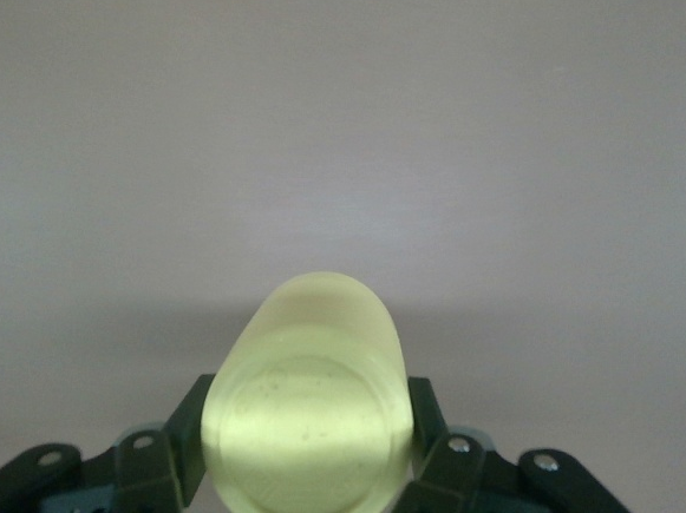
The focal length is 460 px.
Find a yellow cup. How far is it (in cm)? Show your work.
Location: (306, 425)
Edges: (208, 392), (407, 392)
Size in the image = 407 - 208 = 199 px
Real size ≈ 5.5 cm
Depth = focal length · real size / size in the image = 460 · 5.5 / 199 = 12.7 cm
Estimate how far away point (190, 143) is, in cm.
30.2
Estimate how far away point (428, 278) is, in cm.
29.7
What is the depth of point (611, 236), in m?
0.301
